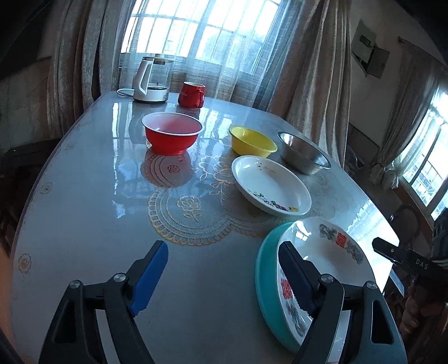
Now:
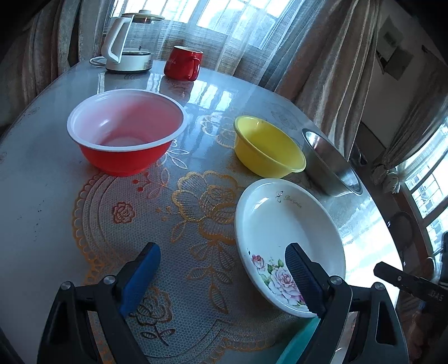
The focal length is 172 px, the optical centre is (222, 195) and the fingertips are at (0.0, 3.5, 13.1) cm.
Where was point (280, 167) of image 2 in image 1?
[260, 151]
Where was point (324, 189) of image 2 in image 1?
[300, 170]
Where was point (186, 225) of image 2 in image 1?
[207, 175]
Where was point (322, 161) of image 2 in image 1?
[290, 148]
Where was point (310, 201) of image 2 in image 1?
[282, 169]
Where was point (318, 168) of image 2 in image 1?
[291, 154]
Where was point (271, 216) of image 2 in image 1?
[255, 175]
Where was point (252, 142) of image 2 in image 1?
[241, 138]
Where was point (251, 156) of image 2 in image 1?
[241, 147]
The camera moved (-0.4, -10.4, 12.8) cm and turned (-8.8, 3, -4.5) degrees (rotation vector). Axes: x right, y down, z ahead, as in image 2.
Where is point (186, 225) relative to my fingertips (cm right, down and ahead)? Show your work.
In image 1: (207, 175)
Lens distortion: small
Corrected for the turn = (207, 175) rotated by (8.8, -3, 4.5) degrees = (200, 146)
Parallax in y = 146 − 225 = -79 px
Pixels from centre = 146 − 195 = -49 px
Depth = (focal length × move down − pixels from centre × move ahead) ÷ parallax = (172 × (-10.4) − (-49) × 12.8) ÷ (-79) = (-1788.8 − (-627.2)) ÷ (-79) = -1161.6 ÷ (-79) = 14.7 cm
Right of the camera ≈ -3.2 cm
Down from the camera ≈ 2.7 cm
Offset = (right, down, depth) − fingertips = (-3.2, 2.7, 14.7) − (0.0, 3.5, 13.1) = (-3.2, -0.8, 1.6) cm
Is that point where the fingertips would close? no
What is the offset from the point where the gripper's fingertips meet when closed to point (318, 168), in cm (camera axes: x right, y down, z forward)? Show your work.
In image 1: (291, 154)
Lens distortion: large, but it mostly cancels out here
Corrected for the turn = (291, 154) rotated by (8.8, -3, 4.5) degrees = (288, 131)
Parallax in y = 131 − 168 = -37 px
Pixels from centre = 131 − 195 = -64 px
Depth = (focal length × move down − pixels from centre × move ahead) ÷ parallax = (172 × (-10.4) − (-64) × 12.8) ÷ (-37) = (-1788.8 − (-819.2)) ÷ (-37) = -969.6 ÷ (-37) = 26.2 cm
Right of the camera ≈ 16.6 cm
Down from the camera ≈ -4.6 cm
Offset = (right, down, depth) − fingertips = (16.6, -4.6, 26.2) − (0.0, 3.5, 13.1) = (16.6, -8.1, 13.1) cm
Is that point where the fingertips would close? no
